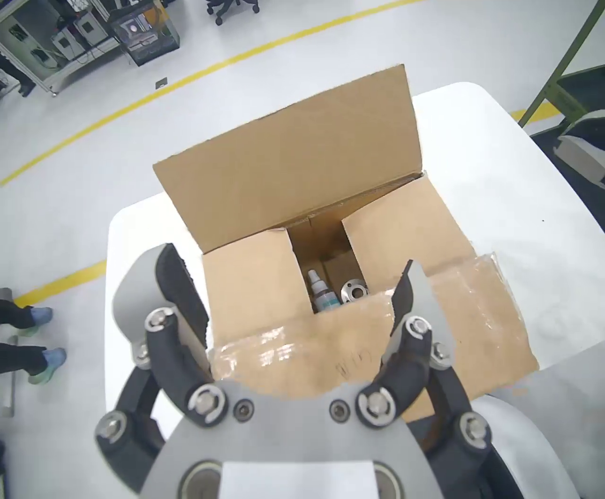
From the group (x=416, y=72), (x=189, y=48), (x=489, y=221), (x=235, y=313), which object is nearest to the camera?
(x=235, y=313)

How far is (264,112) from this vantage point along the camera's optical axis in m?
1.50

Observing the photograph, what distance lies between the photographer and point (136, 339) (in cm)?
7.9

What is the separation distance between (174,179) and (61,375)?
163.2 cm

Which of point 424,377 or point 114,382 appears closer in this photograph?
point 424,377

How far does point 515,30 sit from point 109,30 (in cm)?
361.3

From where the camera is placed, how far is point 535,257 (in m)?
0.36

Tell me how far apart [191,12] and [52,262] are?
2916 millimetres

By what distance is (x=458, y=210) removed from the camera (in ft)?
1.36

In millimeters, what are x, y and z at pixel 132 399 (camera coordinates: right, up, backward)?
(-53, -48, -70)

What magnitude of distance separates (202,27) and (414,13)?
1963 mm

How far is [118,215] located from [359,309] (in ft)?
2.16

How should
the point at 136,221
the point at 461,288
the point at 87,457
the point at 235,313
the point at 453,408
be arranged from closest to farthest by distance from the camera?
the point at 453,408
the point at 461,288
the point at 235,313
the point at 136,221
the point at 87,457

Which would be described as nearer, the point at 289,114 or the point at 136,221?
the point at 289,114

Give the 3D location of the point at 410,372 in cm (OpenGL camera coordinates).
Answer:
(3.6, -3.8, -6.8)

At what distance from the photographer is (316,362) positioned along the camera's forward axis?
22.5 cm

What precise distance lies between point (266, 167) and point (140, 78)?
8.791 ft

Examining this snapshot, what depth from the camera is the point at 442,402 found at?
0.239 ft

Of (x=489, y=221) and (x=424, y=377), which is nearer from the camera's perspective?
(x=424, y=377)

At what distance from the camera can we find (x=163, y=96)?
179.0 cm

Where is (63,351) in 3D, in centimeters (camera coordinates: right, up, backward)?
(-128.3, -55.9, -115.2)

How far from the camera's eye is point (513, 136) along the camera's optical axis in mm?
438

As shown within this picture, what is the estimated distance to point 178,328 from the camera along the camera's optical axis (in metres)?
0.08
